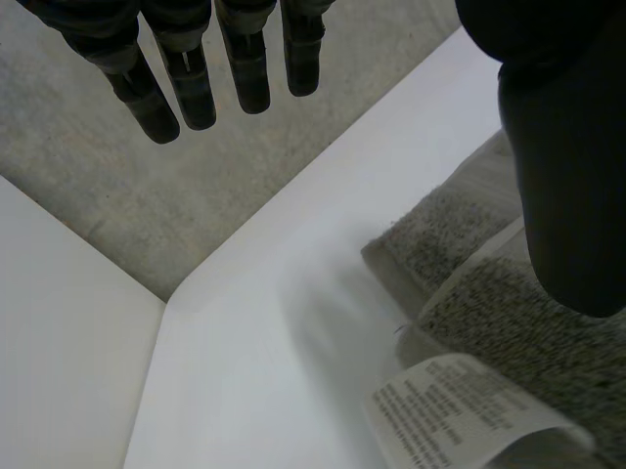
(1) Depth-wise, which is further back, the spot at pixel (x=152, y=388) or the spot at pixel (x=46, y=194)?
Solution: The spot at pixel (x=46, y=194).
(2) Depth-wise, which is further back, the spot at pixel (x=474, y=135) or the spot at pixel (x=120, y=176)?
Solution: The spot at pixel (x=120, y=176).
(3) what depth is the spot at pixel (x=340, y=53) at
Solution: About 516 millimetres.
(4) How far into the scene is the spot at pixel (x=18, y=99), counting from the camera?
Solution: About 450 millimetres.
(5) How much distance separates the camera from the spot at pixel (x=119, y=222)?
Solution: About 523 millimetres.
(6) What's the spatial distance between the spot at pixel (x=474, y=135) and the spot at pixel (x=119, y=222)?
Solution: About 456 millimetres.
